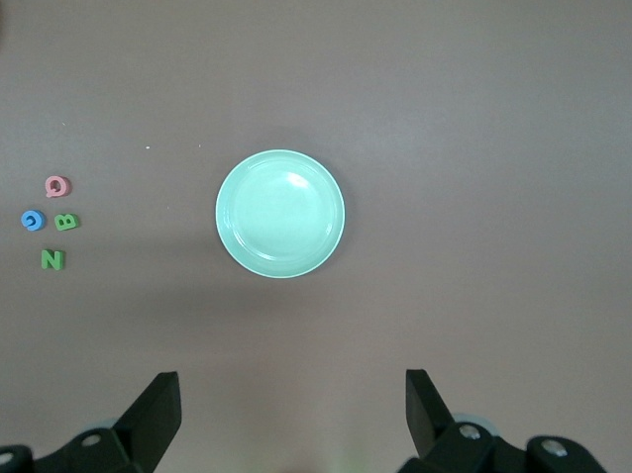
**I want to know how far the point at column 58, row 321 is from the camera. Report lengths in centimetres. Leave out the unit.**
64.1

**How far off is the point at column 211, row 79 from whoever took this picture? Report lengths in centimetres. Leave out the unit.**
58.5

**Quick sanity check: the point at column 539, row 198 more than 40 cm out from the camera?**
yes

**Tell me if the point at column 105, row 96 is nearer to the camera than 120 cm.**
yes

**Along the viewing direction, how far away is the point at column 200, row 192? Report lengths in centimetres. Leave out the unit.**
61.0

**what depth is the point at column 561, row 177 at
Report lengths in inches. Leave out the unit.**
23.7

